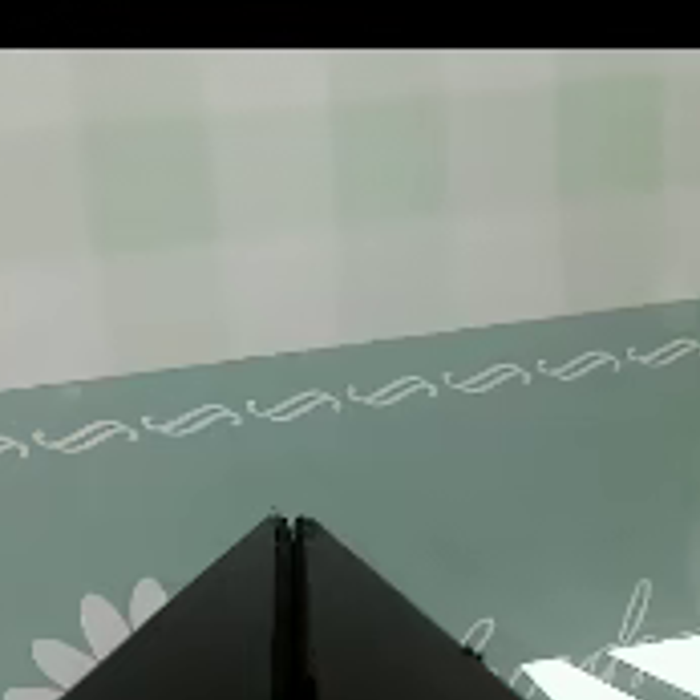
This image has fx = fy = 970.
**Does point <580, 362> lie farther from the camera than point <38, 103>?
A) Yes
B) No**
A

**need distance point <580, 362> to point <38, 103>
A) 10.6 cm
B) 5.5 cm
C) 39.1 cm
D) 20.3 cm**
D

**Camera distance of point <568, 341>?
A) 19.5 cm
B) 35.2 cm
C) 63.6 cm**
B

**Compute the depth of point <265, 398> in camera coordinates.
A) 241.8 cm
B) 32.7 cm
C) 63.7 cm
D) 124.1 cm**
B

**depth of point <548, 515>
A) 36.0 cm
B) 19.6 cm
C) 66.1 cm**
A

